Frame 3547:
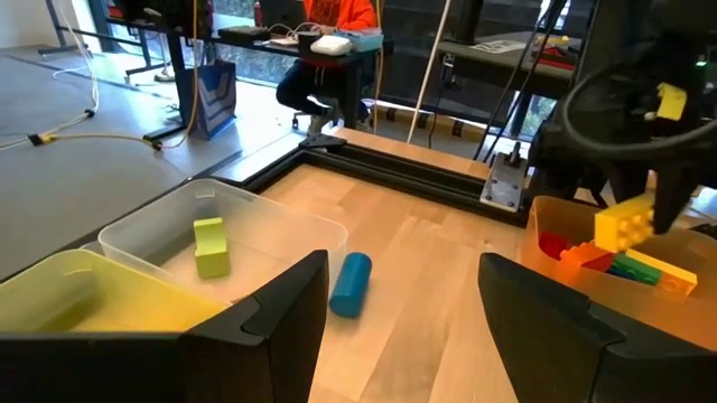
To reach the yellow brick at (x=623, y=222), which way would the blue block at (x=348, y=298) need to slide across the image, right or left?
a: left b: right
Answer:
b
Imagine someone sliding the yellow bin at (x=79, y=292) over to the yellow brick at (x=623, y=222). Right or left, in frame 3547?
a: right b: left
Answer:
a
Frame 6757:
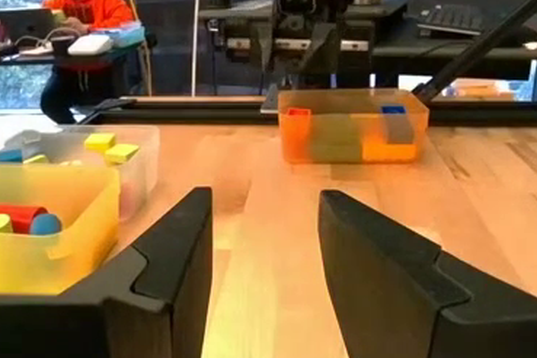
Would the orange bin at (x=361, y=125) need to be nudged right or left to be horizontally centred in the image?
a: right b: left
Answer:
b
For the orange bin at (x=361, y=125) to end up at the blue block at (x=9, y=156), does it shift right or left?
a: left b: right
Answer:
a
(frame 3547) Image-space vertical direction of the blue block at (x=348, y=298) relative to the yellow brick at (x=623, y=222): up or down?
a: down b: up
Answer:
a
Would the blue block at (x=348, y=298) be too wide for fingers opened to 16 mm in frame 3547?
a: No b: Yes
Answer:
b
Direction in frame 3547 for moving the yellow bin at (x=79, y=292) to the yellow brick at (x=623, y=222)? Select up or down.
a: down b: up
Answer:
b
